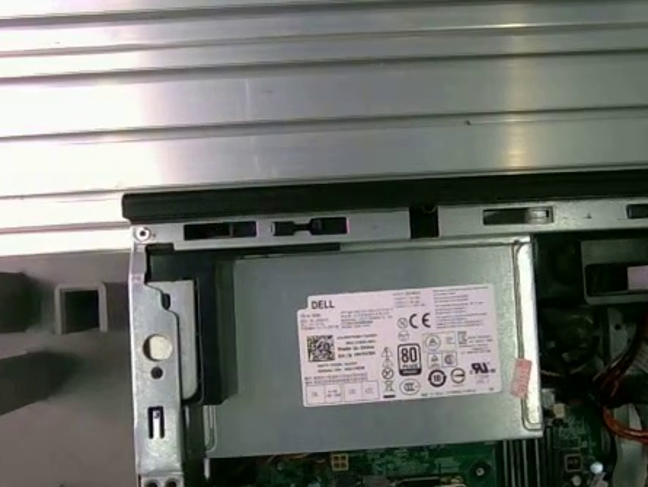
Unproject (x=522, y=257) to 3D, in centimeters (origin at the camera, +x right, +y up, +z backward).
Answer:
(7.7, -0.6, -22.3)

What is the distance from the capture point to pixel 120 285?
1.165 ft

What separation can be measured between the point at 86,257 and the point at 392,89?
23.1cm

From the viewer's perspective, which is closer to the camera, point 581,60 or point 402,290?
point 402,290

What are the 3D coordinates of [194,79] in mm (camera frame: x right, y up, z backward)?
(-87, 109, -391)

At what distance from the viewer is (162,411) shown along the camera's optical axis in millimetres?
203

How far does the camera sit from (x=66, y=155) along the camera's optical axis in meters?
0.39

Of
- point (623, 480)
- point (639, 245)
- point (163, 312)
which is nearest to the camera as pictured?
point (163, 312)

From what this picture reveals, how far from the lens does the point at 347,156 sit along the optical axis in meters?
0.39

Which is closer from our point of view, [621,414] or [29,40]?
[621,414]

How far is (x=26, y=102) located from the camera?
0.39m

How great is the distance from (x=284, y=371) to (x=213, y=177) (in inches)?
7.86

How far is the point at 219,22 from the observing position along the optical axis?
0.40 meters

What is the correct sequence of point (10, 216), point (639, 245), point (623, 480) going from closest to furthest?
1. point (639, 245)
2. point (623, 480)
3. point (10, 216)

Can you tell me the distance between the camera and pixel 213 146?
0.39 meters

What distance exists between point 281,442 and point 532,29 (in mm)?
328

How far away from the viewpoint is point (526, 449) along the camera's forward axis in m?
0.35

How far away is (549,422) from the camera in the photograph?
0.36 m

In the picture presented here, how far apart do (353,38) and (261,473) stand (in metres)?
0.29

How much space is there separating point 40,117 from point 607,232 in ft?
1.15

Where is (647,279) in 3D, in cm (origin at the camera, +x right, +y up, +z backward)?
(12.9, -1.4, -22.7)

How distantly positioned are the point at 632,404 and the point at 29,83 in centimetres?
43.2

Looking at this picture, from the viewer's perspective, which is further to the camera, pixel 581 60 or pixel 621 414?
pixel 581 60
